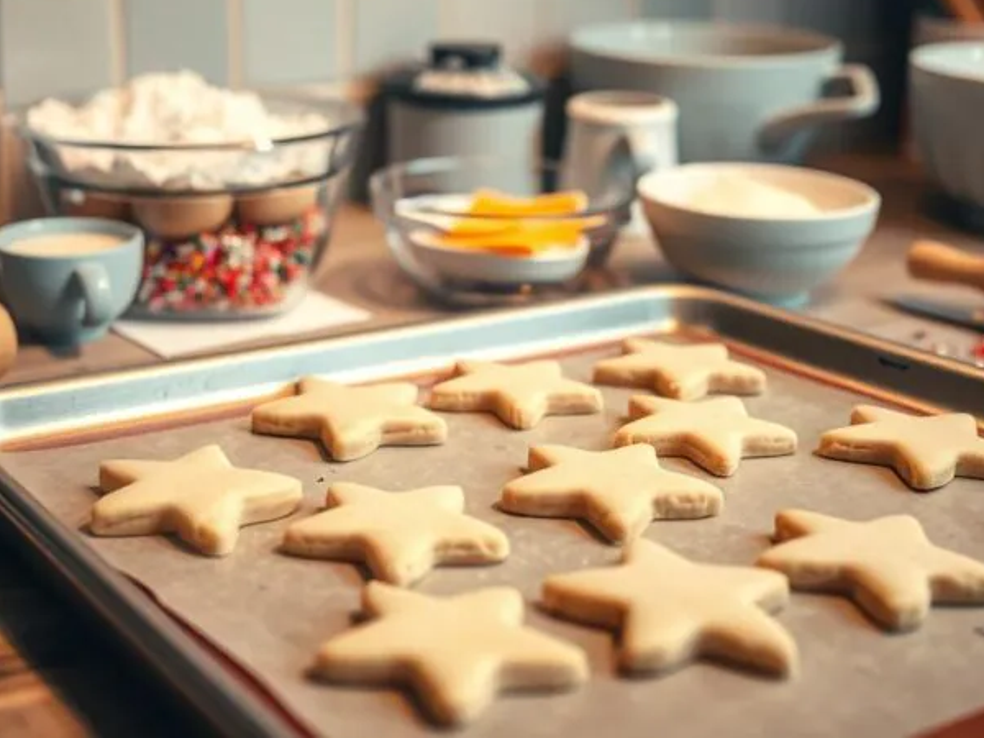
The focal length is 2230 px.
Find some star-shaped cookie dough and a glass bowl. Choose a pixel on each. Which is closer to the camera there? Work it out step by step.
Star-shaped cookie dough: at (678, 609), depth ≈ 78.2 cm
Glass bowl: at (212, 210), depth ≈ 108.4 cm
Depths: 78.2 < 108.4
Closer to the camera: star-shaped cookie dough
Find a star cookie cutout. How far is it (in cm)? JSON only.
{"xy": [450, 650], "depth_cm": 76.1}
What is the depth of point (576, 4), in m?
1.435
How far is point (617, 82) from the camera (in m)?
1.346
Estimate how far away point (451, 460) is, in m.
0.923
